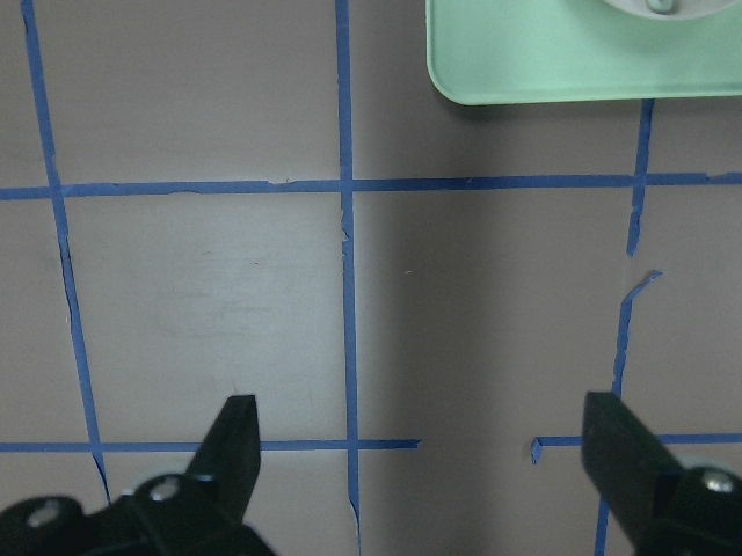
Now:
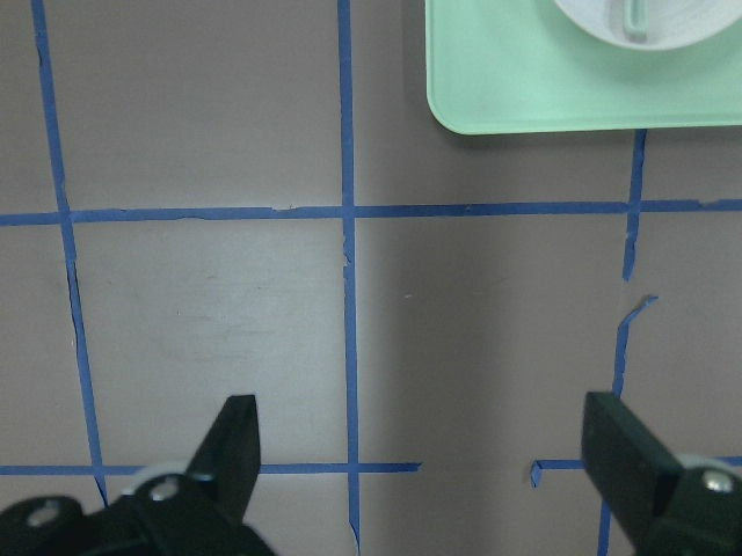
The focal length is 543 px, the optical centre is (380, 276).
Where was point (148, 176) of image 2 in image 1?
[141, 149]
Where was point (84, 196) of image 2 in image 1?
[74, 170]
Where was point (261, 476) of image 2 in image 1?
[261, 456]
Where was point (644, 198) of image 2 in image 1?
[650, 171]
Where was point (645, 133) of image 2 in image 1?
[652, 104]
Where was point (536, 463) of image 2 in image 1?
[536, 440]
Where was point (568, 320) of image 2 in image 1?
[571, 296]
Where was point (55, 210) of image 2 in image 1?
[45, 184]
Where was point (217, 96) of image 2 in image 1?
[210, 65]
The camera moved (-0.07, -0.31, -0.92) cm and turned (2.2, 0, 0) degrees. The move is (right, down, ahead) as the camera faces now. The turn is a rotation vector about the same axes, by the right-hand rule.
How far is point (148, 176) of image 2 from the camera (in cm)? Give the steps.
In image 1: (141, 149)
Lens distortion: small
Without the rotation = (141, 149) rotated by (-2.2, 0, 0) degrees = (143, 171)
Disparity in x = 143 − 148 = -5 px, too small to triangulate
Depth ≈ 45.0 cm
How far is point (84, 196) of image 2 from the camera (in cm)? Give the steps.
In image 1: (74, 170)
Lens distortion: small
Without the rotation = (74, 170) rotated by (-2.2, 0, 0) degrees = (76, 191)
Disparity in x = 76 − 84 = -8 px, too small to triangulate
Depth ≈ 45.4 cm
